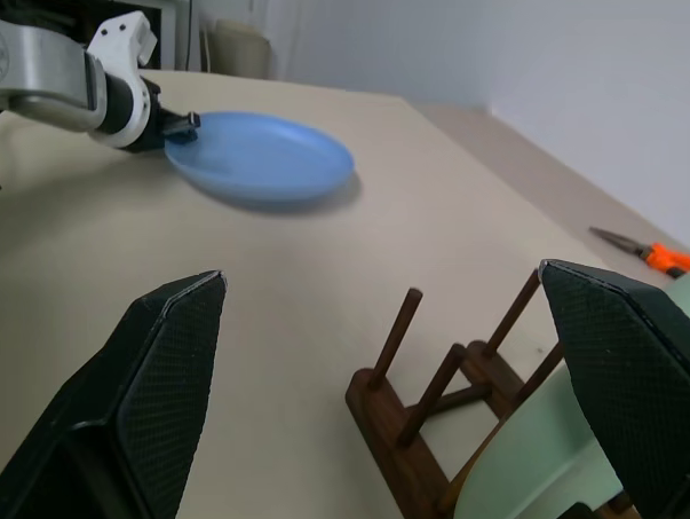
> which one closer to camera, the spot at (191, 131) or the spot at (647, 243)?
The spot at (191, 131) is in front.
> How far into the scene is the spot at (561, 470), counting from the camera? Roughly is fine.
99 mm, roughly.
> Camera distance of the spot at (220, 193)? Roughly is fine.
I'd estimate 407 mm.
